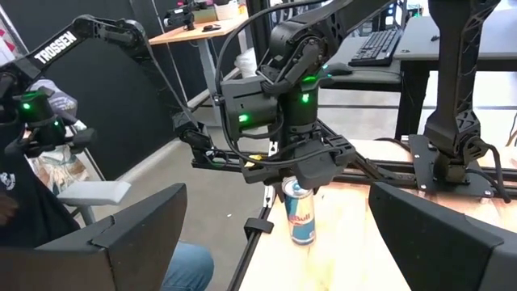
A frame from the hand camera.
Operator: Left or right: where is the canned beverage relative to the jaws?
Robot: right
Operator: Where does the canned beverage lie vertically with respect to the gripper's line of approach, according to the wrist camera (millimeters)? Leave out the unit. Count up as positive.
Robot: -180
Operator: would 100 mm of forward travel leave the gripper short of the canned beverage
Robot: yes
